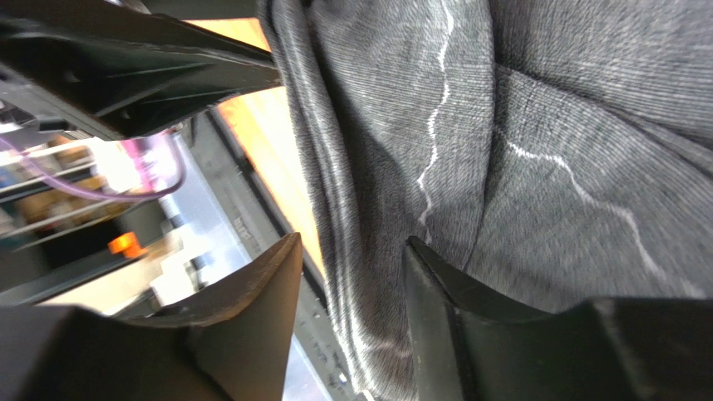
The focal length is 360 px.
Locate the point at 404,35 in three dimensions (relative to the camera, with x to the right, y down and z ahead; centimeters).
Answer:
(1.8, -5.8, 12.6)

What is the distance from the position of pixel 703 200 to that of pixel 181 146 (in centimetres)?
51.9

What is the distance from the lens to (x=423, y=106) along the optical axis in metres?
0.128

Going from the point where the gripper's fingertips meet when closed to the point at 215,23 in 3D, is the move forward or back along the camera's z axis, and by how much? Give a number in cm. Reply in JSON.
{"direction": "forward", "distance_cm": 11.4}

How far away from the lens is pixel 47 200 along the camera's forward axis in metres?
4.018

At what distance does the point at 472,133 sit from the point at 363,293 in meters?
0.074

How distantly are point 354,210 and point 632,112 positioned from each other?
90mm

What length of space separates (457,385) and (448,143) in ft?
0.267

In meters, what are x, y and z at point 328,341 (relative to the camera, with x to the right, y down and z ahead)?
(-0.021, 0.131, 0.331)

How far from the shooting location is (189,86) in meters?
0.152

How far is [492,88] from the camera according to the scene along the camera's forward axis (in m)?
0.109

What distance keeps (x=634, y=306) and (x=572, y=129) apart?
0.078 m

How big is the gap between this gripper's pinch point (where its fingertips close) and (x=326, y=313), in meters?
0.185

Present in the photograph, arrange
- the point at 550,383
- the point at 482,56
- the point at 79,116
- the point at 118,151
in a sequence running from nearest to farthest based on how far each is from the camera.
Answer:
1. the point at 550,383
2. the point at 482,56
3. the point at 79,116
4. the point at 118,151

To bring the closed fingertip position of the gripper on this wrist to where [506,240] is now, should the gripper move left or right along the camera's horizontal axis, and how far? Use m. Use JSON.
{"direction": "right", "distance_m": 0.056}

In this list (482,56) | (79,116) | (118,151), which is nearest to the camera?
(482,56)

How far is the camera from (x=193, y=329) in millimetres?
51

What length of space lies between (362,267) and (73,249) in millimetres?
5280

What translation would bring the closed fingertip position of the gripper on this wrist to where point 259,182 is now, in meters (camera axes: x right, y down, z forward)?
(-0.090, -0.033, 0.200)

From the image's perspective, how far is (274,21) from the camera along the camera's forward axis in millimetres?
144

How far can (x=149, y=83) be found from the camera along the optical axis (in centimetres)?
13.8

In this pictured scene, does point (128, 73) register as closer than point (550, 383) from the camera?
No

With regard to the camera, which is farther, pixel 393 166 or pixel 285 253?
pixel 393 166

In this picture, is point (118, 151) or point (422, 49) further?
point (118, 151)

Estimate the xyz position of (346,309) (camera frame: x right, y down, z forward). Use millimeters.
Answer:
(-2, 45, 146)

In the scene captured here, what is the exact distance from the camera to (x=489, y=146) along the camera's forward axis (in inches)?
4.64

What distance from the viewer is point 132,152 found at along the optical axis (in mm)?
819
